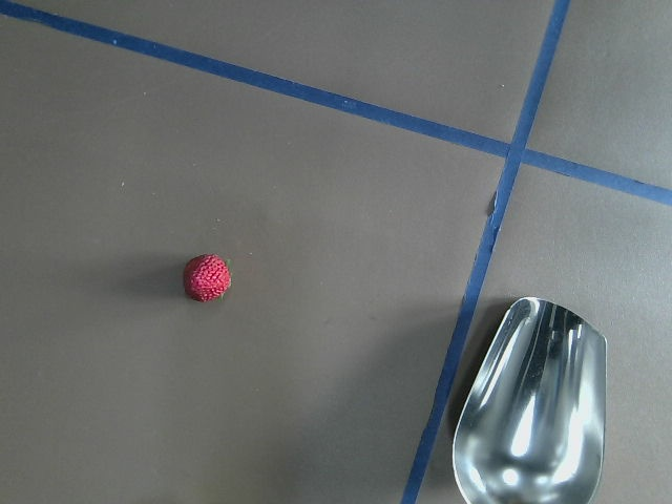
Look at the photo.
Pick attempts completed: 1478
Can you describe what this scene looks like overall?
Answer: A small red, bumpy berry-like item sits on a plain grey-brown surface, with a shiny metal scoop-shaped object at the lower right. Blue lines cross the surface, one running along the top and another slanting down the right side.
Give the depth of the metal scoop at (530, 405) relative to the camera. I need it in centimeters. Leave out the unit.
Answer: 32.5
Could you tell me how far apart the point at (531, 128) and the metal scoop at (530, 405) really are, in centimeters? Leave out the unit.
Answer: 18.7
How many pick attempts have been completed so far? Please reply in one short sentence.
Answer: So far, 1478 pick attempts have been completed.
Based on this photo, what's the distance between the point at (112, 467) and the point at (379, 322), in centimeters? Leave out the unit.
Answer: 21.6
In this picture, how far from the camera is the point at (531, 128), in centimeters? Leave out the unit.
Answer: 33.1
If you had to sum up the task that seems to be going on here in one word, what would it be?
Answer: Unclear
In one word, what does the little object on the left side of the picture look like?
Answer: Strawberry
